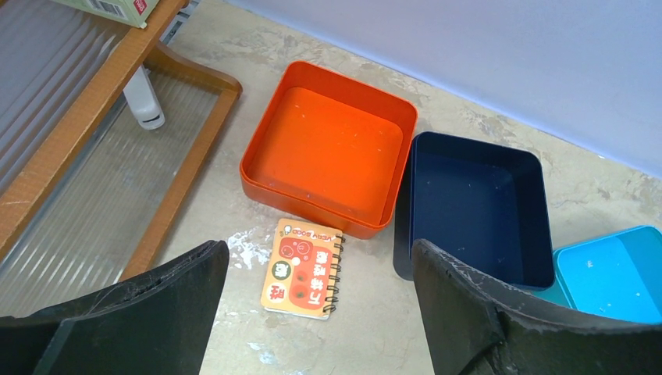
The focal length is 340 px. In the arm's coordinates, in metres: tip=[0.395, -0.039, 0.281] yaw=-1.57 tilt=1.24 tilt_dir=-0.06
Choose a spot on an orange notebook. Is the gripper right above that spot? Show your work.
Orange notebook: at (300, 289)
Where the gripper would land: (287, 299)
Offset right in the image ≈ 0.014 m
Offset up in the image ≈ 0.011 m
Image right, in the arm's axes = (cos(yaw), sin(yaw)) = (cos(-1.57), sin(-1.57)) = (0.001, -1.000)
Image up, in the arm's axes = (-sin(yaw), cos(yaw)) = (1.000, 0.001)
Move = offset right × image right + offset up × image up = 0.014 × (0.001, -1.000) + 0.011 × (1.000, 0.001) = (0.011, -0.014) m
Target = tip + move = (0.395, -0.039) + (0.011, -0.014) = (0.406, -0.053) m
Length of the move = √(0.011² + (-0.014)²) = 0.018 m
Lined up (within 0.02 m)? 0.018 < 0.02, so yes
